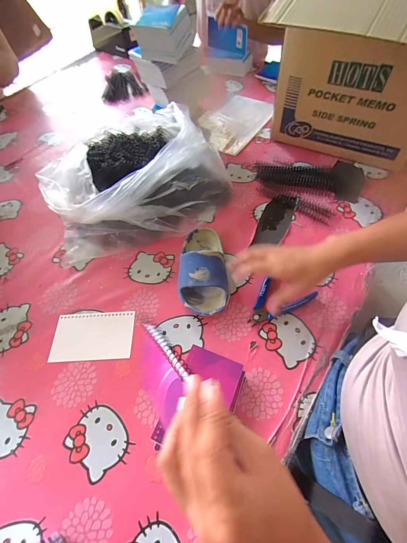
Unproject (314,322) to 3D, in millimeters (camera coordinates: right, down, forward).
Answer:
(178, 82, 433)

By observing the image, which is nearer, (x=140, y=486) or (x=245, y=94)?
(x=140, y=486)

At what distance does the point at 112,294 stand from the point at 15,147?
0.598 metres

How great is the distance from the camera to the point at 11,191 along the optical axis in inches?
25.93

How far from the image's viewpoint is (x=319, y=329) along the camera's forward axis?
0.428 metres

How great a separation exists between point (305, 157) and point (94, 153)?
0.483m

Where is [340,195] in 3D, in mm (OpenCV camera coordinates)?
(290, -161, 576)

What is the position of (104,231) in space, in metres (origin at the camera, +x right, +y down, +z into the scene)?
(-0.190, -0.077, 0.524)

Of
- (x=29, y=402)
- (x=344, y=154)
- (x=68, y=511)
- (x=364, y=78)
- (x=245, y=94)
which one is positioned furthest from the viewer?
(x=245, y=94)

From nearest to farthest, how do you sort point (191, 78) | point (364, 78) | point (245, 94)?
point (364, 78), point (191, 78), point (245, 94)

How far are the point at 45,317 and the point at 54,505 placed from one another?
10.47 inches

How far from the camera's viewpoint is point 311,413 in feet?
1.181

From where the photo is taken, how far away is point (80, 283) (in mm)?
500

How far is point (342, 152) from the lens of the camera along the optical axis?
622 mm

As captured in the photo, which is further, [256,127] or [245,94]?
[245,94]

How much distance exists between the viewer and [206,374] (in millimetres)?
388

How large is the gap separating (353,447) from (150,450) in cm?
24.1

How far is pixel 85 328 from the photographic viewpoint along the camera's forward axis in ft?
1.494

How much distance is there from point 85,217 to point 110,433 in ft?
1.134

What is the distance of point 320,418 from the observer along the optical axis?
1.121 feet

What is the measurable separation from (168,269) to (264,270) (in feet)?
0.614

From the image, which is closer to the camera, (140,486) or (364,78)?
(140,486)

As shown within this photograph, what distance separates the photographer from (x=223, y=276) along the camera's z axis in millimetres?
438
